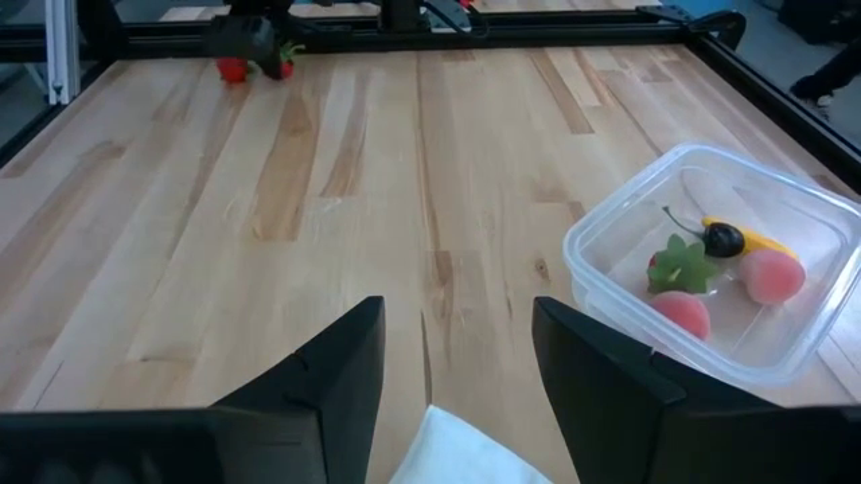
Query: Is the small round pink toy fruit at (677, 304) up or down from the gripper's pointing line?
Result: down
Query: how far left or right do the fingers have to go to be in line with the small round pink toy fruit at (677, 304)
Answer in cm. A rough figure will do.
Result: right 13 centimetres
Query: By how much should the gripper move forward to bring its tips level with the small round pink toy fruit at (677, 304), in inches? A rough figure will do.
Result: approximately 5 inches
